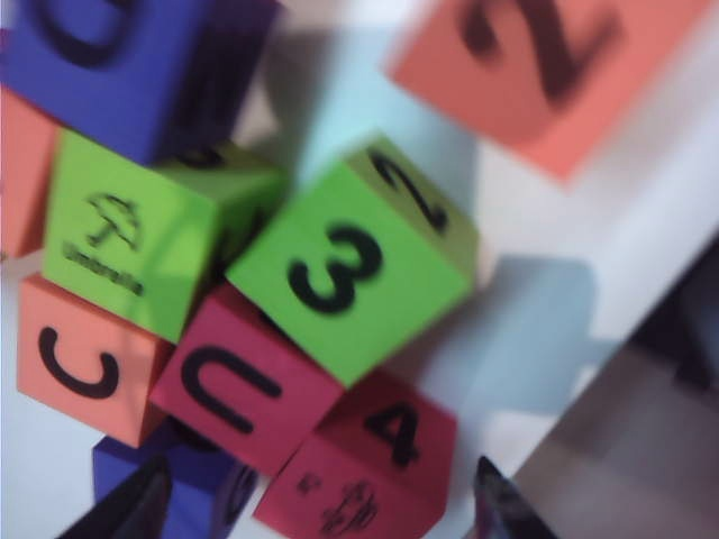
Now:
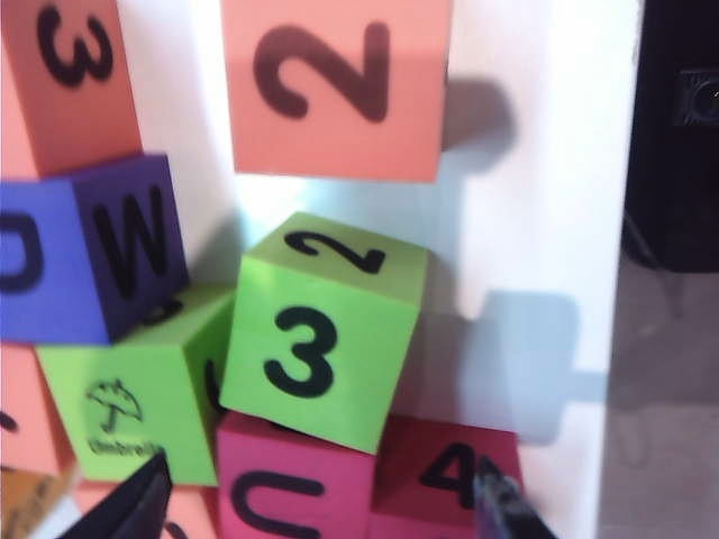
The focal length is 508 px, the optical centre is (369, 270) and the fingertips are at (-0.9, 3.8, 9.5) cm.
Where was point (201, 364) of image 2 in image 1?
[219, 229]
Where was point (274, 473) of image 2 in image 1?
[241, 360]
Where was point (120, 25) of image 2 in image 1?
out of view
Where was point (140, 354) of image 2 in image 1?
[172, 190]
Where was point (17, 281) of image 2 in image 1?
[85, 51]
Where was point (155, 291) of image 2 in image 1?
[203, 134]
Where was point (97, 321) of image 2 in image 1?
[143, 136]
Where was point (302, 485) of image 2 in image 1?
[262, 382]
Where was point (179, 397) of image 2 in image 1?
[187, 249]
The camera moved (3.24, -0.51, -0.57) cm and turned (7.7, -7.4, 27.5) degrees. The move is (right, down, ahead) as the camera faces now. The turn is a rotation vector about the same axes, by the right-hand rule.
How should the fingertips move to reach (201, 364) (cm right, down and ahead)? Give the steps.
Match in image 1: (219, 229)
Lens distortion: small
Corrected for the turn = (219, 229) rotated by (-7.7, 7.4, -27.5) degrees = (299, 352)
Parallax in x = 299 - 201 = 98 px
Pixels from centre = 299 - 369 = -70 px
Depth = (focal length * move right - pixels from centre * move ahead) / parallax = (508 * 3.24 - (-70) * (-0.57)) / 98 = (1645.92 - 39.9) / 98 = 1606.02 / 98 = 16.4 cm
Right of the camera = (x - centre x) * depth / focal length = (201 - 369) * 16.4 / 508 = -5.4 cm
Down from the camera = (y - centre y) * depth / focal length = (364 - 270) * 16.4 / 508 = 3.0 cm
Offset = (right, down, depth) - fingertips = (-5.4, 3.0, 16.4) - (-0.9, 3.8, 9.5) = (-4.5, -0.8, 6.9) cm
Would closing now pinch that exact spot? no
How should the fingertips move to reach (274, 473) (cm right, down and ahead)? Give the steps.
Match in image 1: (241, 360)
Lens distortion: small
Corrected for the turn = (241, 360) rotated by (-7.7, 7.4, -27.5) degrees = (376, 463)
Parallax in x = 376 - 274 = 102 px
Pixels from centre = 376 - 369 = 7 px
Depth = (focal length * move right - pixels from centre * move ahead) / parallax = (508 * 3.24 - 7 * (-0.57)) / 102 = (1645.92 - (-3.99)) / 102 = 1649.91 / 102 = 16.2 cm
Right of the camera = (x - centre x) * depth / focal length = (274 - 369) * 16.2 / 508 = -3.0 cm
Down from the camera = (y - centre y) * depth / focal length = (473 - 270) * 16.2 / 508 = 6.5 cm
Offset = (right, down, depth) - fingertips = (-3.0, 6.5, 16.2) - (-0.9, 3.8, 9.5) = (-2.1, 2.7, 6.7) cm
Would closing now pinch that exact spot? no
